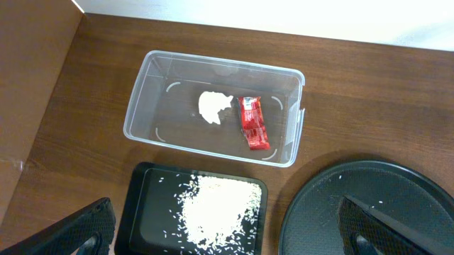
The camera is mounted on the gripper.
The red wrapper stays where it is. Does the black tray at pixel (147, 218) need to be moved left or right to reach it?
right
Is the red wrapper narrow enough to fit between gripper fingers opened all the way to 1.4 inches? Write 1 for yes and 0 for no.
0
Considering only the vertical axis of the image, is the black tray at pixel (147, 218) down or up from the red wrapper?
down
